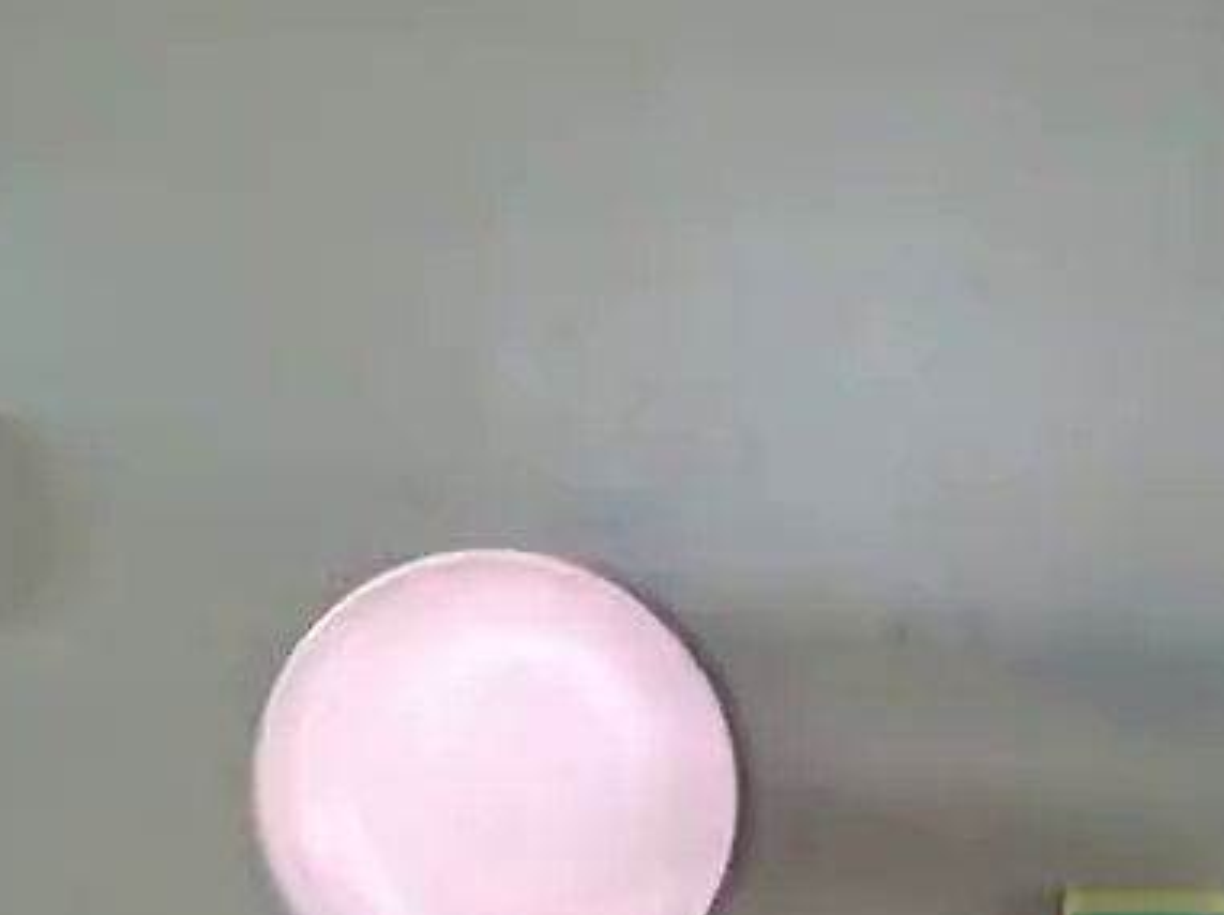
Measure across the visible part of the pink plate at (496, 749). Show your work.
Real size ≈ 19.9 cm
Edge pixels: (279, 678), (713, 895)
Size in pixels = √((713 - 279)² + (895 - 678)²) = 485 px
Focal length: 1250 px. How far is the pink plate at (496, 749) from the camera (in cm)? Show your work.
Depth = focal length × real size / size in pixels = 1250 × 19.9 / 485 = 51.3 cm
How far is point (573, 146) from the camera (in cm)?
49.7
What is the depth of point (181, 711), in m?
0.53
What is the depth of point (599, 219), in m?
0.50
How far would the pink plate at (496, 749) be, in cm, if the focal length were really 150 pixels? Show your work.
Depth = focal length × real size / size in pixels = 150 × 19.9 / 485 = 6.2 cm
